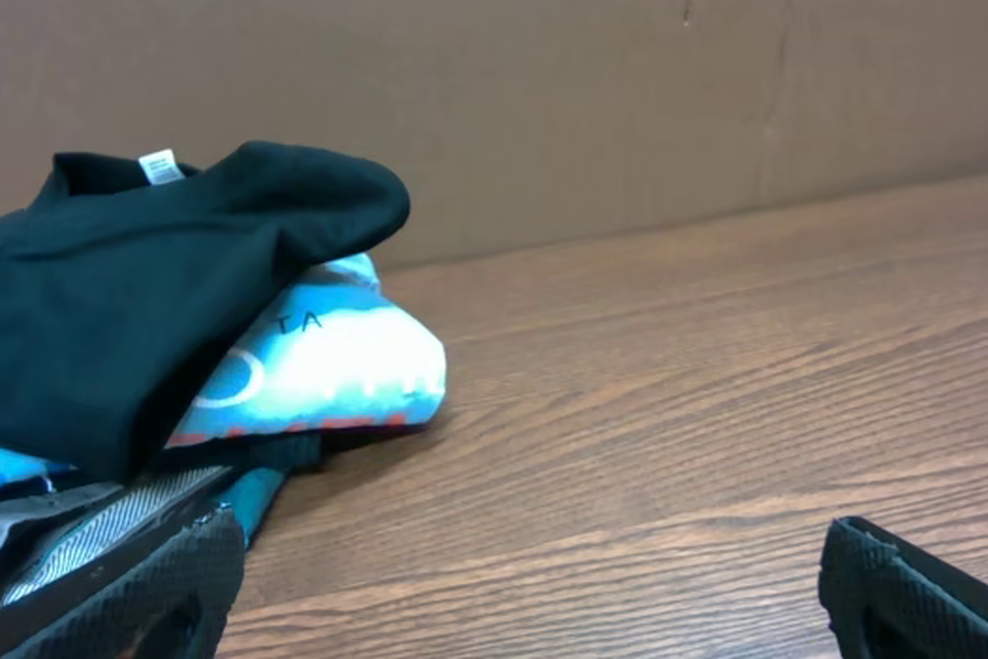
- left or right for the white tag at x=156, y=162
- left
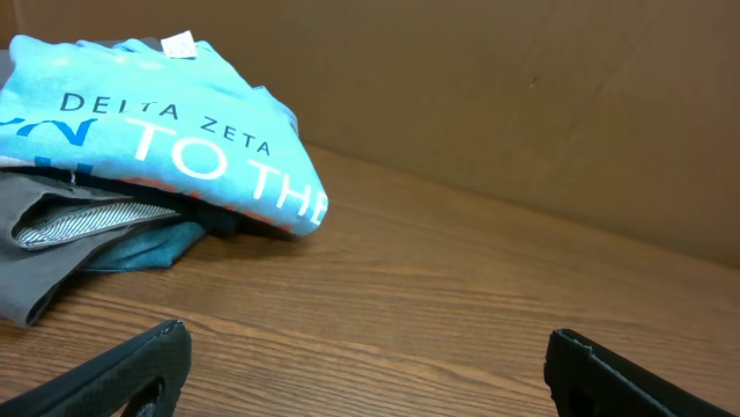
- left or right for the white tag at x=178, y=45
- left
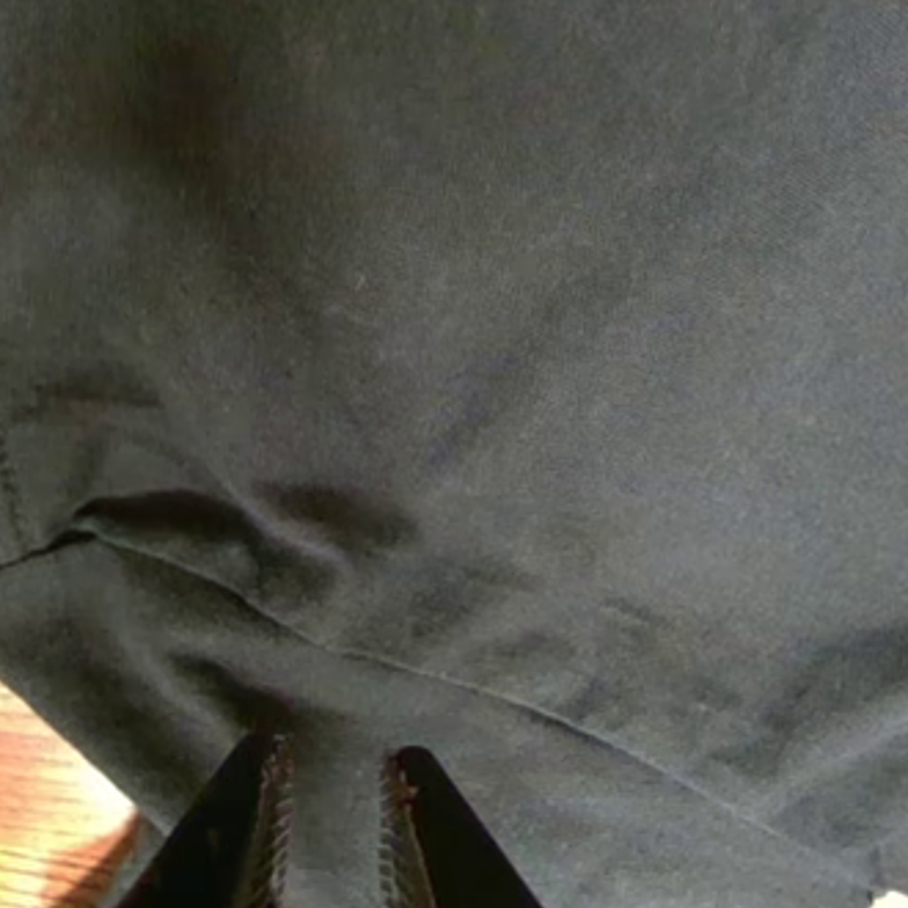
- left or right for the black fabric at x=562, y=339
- right
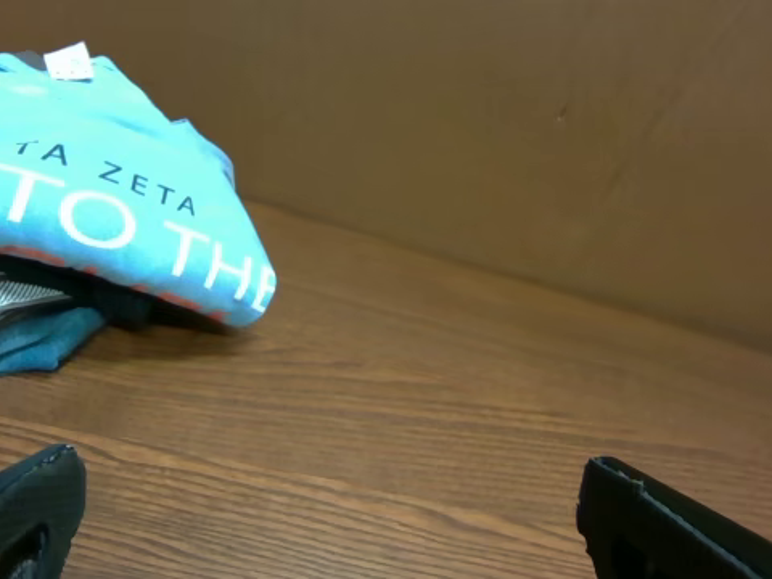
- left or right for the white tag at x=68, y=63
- left
